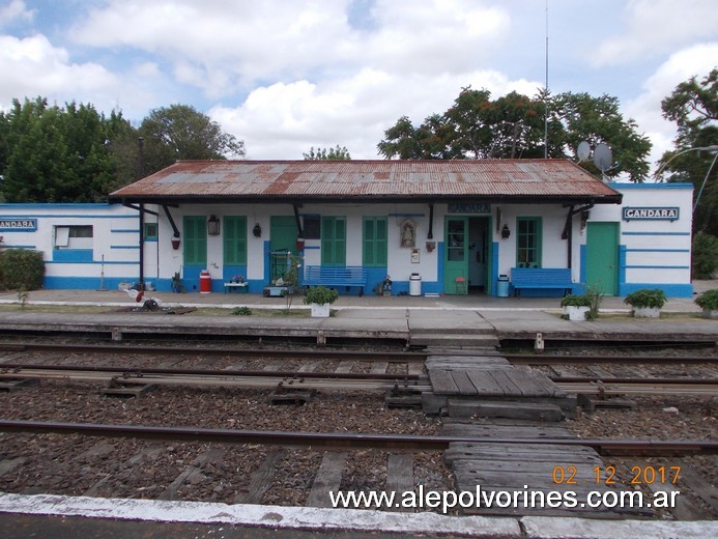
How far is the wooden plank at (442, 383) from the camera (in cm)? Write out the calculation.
Edges: (429, 371), (458, 393)
Actual size ≈ 44.0 cm
Size in pixels = √((458 - 429)² + (393 - 371)²) = 36 px
Focal length ≈ 470 px
Distance = focal length · actual size / size in pixels = 470 · 44.0 / 36 = 574.4 cm
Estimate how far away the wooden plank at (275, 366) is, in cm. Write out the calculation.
Edges: (264, 366), (284, 365)
Actual size ≈ 32.6 cm
Size in pixels = √((284 - 264)² + (366 - 365)²) = 20 px
Distance = focal length · actual size / size in pixels = 470 · 32.6 / 20 = 766.1 cm
